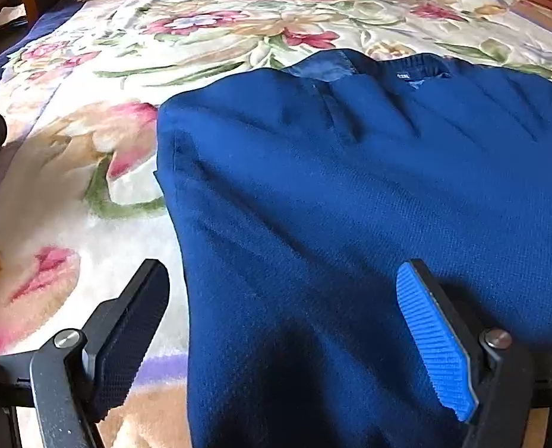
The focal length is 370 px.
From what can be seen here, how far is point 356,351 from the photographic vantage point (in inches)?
4.75

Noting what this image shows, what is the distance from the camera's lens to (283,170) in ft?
0.66

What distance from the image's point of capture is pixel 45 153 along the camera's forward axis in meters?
0.29

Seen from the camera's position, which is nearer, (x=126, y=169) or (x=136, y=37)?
(x=126, y=169)

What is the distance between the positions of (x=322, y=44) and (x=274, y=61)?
0.10m

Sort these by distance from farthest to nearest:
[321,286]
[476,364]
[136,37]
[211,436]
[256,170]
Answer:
[136,37]
[256,170]
[321,286]
[211,436]
[476,364]

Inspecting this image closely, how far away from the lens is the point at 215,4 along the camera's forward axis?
29.06 inches

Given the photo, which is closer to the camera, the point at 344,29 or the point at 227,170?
the point at 227,170

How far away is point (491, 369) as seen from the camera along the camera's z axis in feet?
0.22

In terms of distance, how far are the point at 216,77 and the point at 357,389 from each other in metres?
0.37

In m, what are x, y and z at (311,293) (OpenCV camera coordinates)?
(0.014, 0.027, 0.140)

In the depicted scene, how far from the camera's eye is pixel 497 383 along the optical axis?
6.1 centimetres

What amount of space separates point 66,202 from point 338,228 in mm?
196

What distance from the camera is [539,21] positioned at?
0.59m

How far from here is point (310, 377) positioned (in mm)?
114

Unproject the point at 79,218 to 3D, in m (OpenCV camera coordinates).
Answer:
(-0.134, 0.000, 0.226)

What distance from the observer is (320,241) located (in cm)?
16.5

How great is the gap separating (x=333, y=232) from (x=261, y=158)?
0.225 ft

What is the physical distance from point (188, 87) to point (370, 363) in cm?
35.0

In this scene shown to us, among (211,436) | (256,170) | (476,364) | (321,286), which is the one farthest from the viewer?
(256,170)

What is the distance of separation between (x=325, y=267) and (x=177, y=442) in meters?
0.09

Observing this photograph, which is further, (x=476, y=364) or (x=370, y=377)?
(x=370, y=377)

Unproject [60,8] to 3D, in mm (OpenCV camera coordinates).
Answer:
(-740, -694, 919)
